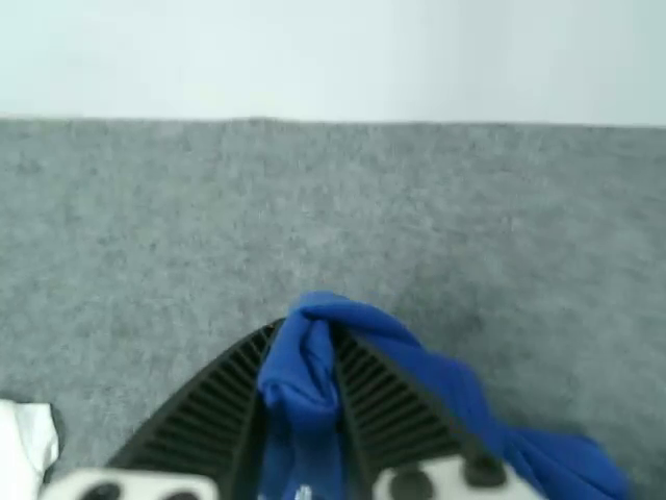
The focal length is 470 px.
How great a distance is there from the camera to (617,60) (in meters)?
0.333

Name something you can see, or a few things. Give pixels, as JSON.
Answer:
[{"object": "blue cloth", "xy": [437, 376]}]

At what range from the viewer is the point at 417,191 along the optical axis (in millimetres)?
351

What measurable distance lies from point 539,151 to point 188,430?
0.353 metres

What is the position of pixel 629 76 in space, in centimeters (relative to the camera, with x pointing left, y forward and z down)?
(-21.7, 34.3, -12.7)

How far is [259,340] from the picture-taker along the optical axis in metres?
0.121

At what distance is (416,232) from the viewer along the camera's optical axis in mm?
332

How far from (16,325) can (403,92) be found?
0.319 meters

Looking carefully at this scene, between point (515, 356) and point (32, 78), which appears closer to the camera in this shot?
point (515, 356)

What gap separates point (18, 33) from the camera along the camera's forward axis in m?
0.345

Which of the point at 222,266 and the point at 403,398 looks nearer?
the point at 403,398

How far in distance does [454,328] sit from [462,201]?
0.100m

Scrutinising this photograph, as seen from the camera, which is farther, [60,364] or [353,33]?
[353,33]

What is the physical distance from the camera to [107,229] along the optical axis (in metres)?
0.342

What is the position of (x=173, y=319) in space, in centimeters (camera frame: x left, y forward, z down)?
(10.2, 30.4, 4.4)

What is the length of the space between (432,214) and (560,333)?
0.114m

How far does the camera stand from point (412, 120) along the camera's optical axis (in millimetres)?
387

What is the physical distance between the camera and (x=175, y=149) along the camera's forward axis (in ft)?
1.249
